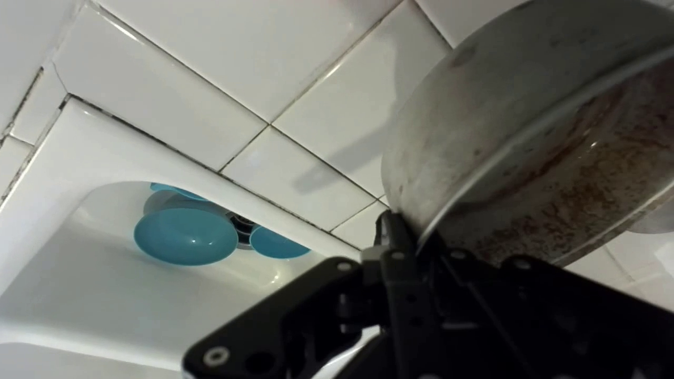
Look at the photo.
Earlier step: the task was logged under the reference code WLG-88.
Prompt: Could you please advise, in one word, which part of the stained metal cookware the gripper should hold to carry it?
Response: Handle

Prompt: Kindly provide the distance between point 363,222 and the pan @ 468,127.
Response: Roughly 0.217 m

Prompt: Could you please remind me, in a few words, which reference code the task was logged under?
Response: Reference code WLG-88

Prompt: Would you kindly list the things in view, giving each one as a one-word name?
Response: Gripper, pan, sink, tiles, dishes

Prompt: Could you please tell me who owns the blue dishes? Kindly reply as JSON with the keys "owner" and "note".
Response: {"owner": null, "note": "The photo can't show who owns the blue dishes."}

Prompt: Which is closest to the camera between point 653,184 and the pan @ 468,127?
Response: The pan @ 468,127

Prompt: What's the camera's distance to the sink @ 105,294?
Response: Roughly 0.551 m

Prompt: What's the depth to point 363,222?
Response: Roughly 0.335 m

